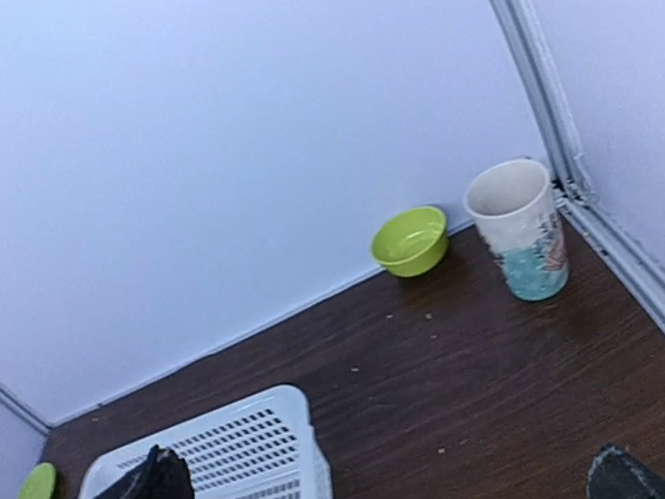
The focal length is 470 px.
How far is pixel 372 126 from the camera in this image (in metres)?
0.599

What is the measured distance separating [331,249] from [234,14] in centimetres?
35.8

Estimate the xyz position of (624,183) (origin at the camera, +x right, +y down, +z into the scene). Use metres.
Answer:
(0.326, -0.073, 0.451)

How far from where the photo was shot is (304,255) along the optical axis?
2.299 feet

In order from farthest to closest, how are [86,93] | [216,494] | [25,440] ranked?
[25,440], [86,93], [216,494]

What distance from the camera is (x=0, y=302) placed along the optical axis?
2.427ft

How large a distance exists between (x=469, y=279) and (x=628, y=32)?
358mm

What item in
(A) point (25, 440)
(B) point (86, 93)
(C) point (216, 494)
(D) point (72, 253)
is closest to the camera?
(C) point (216, 494)

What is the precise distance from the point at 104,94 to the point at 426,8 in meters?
0.433

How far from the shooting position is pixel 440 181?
0.646 metres

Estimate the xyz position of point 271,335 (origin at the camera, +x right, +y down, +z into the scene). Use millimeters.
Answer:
(-94, 131, 712)

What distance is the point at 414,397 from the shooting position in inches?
19.20

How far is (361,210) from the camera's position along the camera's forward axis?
66.4 centimetres

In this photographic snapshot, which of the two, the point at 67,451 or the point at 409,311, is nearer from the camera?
the point at 409,311

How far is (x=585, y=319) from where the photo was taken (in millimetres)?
433

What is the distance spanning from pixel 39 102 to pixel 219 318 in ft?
1.446

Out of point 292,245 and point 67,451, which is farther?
point 67,451

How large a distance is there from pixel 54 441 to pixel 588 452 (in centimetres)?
98.6

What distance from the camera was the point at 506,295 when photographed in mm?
520

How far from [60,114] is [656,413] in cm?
77.9

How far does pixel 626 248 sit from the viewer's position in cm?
46.3

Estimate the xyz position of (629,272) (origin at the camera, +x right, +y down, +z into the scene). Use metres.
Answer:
(0.321, 0.028, 0.437)
